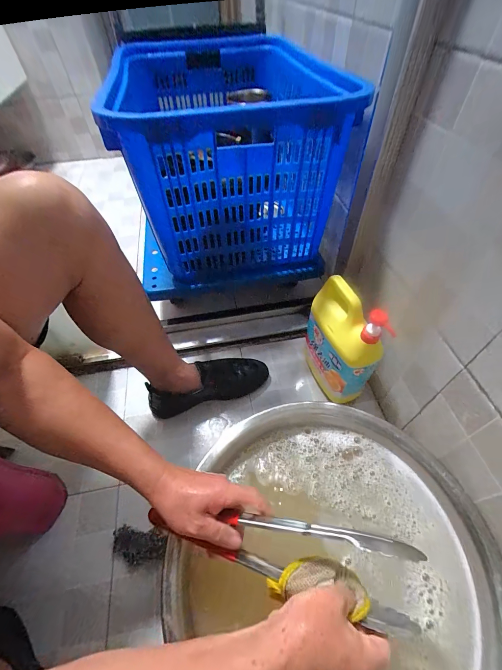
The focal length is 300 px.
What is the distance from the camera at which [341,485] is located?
504mm

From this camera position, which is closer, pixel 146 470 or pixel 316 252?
pixel 146 470

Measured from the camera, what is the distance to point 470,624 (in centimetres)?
38.8

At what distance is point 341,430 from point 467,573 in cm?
24.8

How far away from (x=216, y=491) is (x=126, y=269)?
1.137 ft

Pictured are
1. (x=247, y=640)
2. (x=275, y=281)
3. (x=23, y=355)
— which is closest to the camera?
(x=247, y=640)

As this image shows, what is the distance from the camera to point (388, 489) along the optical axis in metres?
0.492

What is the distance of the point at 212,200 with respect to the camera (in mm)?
566

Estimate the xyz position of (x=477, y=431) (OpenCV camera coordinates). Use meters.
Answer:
(0.323, 0.137, 0.424)

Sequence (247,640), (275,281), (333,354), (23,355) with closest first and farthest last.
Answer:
(247,640) → (23,355) → (333,354) → (275,281)

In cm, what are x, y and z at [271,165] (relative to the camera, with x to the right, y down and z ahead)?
(3.6, -29.7, 52.0)

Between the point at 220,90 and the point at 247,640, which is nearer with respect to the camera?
the point at 247,640

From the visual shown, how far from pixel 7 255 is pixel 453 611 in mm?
756

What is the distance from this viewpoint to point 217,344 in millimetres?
786

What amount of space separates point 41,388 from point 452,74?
61.2 cm

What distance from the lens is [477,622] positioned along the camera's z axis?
388 millimetres

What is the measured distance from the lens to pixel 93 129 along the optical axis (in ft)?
4.177

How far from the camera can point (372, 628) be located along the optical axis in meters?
0.318

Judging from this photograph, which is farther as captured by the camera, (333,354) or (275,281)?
(275,281)

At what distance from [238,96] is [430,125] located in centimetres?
60.3

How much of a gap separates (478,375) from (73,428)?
527mm

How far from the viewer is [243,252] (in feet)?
2.226

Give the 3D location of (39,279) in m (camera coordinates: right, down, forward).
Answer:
(-0.298, -0.078, 0.419)
